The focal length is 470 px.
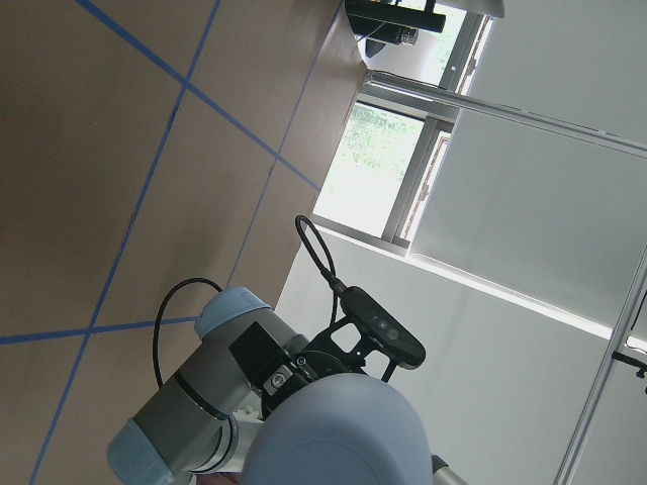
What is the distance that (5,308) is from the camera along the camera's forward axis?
55.3 cm

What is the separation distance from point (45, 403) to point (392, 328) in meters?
0.551

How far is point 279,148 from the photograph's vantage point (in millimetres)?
1085

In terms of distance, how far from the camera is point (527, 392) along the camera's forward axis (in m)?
2.337

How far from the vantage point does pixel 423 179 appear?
9.248ft

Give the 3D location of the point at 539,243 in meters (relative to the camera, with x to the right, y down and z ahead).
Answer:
(1.106, -0.008, 2.405)

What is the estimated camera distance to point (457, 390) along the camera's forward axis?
7.972ft

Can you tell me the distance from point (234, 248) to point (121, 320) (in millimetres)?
335

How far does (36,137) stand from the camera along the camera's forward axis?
508mm

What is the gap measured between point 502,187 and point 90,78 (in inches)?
89.86

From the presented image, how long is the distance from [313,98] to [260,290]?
1.739 ft

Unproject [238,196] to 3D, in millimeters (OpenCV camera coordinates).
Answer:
(-180, -101, 986)

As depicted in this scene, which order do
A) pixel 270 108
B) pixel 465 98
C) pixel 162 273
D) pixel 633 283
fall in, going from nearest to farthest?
pixel 162 273, pixel 270 108, pixel 633 283, pixel 465 98

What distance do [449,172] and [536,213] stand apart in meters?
0.493

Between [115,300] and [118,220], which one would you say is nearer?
[118,220]

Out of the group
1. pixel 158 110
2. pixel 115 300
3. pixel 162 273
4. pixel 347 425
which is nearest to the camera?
pixel 347 425

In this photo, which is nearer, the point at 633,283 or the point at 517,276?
the point at 633,283

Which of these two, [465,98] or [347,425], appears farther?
[465,98]

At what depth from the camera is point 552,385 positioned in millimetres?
2308

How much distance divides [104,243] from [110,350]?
208 mm

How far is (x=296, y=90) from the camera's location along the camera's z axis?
105.4 centimetres

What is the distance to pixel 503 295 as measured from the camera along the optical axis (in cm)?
240.5

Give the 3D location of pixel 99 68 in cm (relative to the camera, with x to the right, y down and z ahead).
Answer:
(-26.4, -20.8, 55.2)
